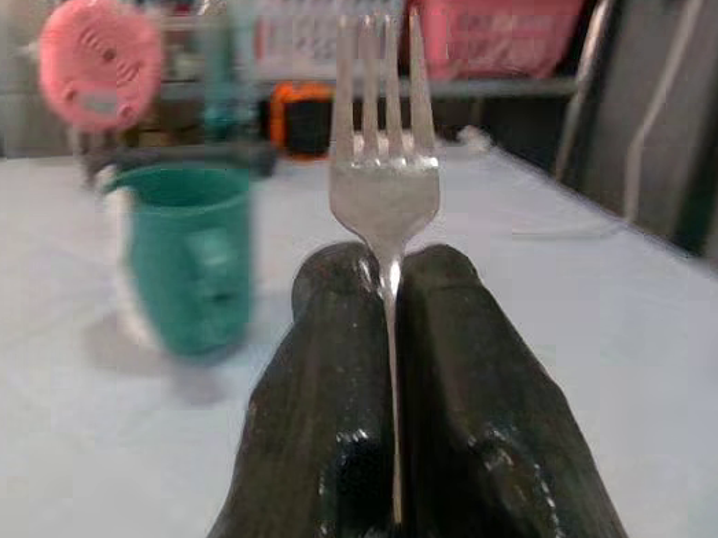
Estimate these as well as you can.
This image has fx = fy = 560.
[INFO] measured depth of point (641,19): 79.1 cm.
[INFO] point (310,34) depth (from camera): 68.6 cm.
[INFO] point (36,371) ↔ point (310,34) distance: 53.6 cm.
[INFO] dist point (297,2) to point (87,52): 25.1 cm.
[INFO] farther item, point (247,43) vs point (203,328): Point (247,43).
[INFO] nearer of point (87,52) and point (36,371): Point (36,371).
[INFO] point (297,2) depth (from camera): 66.5 cm.
